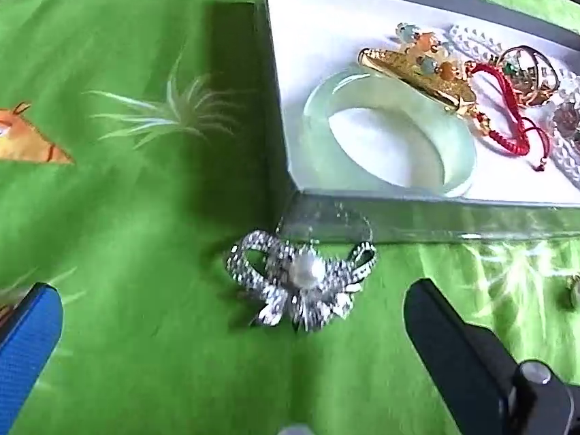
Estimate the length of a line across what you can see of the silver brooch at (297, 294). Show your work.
Actual span ≈ 2.7 cm
Endpoints: (294, 327), (302, 245)
Span in pixels = √((302 − 294)² + (327 − 245)²) = 82 px
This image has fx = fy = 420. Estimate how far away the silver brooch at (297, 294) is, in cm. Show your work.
Distance = focal length × actual span ÷ span in pixels = 420 × 2.7 ÷ 82 = 13.8 cm
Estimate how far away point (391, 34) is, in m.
0.238
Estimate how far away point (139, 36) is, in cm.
21.6
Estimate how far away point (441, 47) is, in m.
0.195
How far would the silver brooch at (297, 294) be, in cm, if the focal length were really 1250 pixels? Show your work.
Distance = focal length × actual span ÷ span in pixels = 1250 × 2.7 ÷ 82 = 41.2 cm
